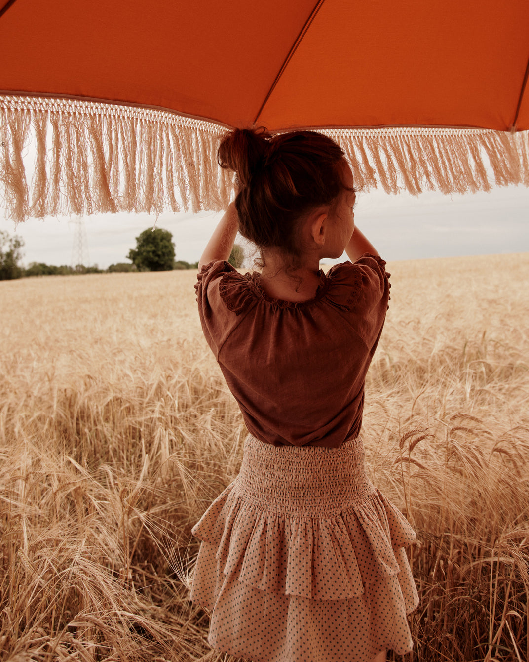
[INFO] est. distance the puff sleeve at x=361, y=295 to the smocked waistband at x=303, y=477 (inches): 11.8
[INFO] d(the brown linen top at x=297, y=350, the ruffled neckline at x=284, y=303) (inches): 2.9
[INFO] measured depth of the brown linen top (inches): 36.3
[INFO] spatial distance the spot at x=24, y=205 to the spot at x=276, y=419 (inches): 23.2
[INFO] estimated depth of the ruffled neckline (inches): 37.2
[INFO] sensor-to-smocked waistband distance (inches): 39.3
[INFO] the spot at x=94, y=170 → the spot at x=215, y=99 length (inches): 11.2
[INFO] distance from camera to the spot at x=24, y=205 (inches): 44.5
